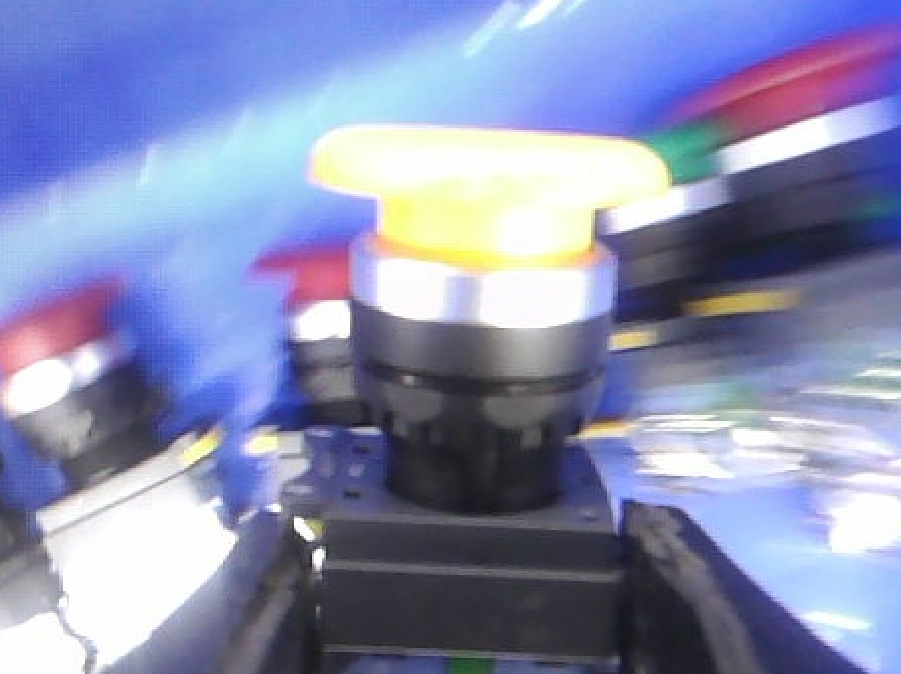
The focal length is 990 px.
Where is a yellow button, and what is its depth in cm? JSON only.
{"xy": [470, 195], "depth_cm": 9.3}
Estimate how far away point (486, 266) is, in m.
0.094
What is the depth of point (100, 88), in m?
0.232
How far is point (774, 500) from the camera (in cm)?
24.8
